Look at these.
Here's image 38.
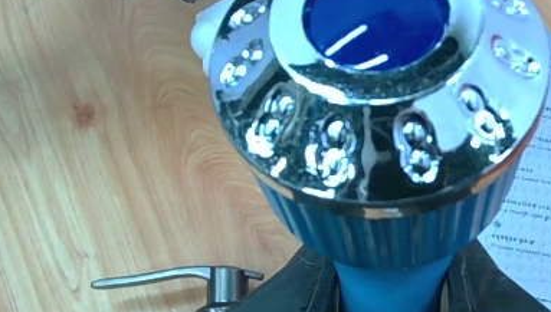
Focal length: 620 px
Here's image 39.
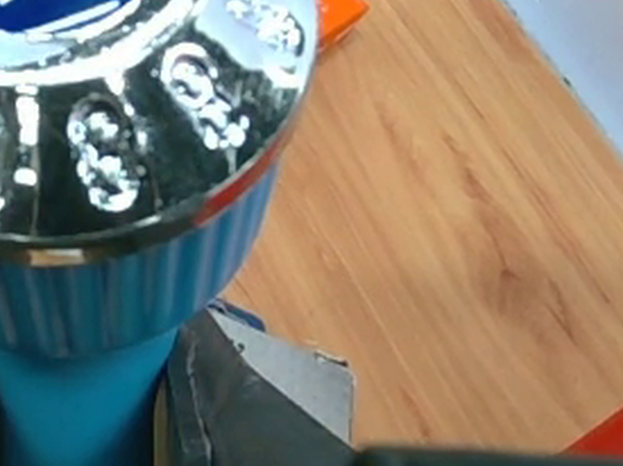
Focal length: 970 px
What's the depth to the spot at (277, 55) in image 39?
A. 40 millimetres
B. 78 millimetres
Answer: B
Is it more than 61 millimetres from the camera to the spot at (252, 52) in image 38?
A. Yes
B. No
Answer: A
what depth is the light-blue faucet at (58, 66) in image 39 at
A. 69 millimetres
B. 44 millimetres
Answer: A
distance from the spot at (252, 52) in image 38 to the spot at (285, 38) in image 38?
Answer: 5 millimetres
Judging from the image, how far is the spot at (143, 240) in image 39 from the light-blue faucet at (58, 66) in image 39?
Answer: 14 millimetres
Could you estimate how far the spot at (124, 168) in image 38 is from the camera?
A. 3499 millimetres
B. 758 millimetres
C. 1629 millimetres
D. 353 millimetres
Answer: D
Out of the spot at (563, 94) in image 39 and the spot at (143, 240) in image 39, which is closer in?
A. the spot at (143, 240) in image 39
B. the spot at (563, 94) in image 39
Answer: A
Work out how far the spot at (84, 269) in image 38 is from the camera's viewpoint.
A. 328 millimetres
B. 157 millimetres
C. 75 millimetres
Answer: A
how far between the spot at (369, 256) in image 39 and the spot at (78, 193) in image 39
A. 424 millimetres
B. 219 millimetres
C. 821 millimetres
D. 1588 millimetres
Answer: A
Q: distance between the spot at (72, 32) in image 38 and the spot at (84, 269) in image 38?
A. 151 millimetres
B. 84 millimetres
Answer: A
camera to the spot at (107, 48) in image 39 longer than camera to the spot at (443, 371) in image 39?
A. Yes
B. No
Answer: B
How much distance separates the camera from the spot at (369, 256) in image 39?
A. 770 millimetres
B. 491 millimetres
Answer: B
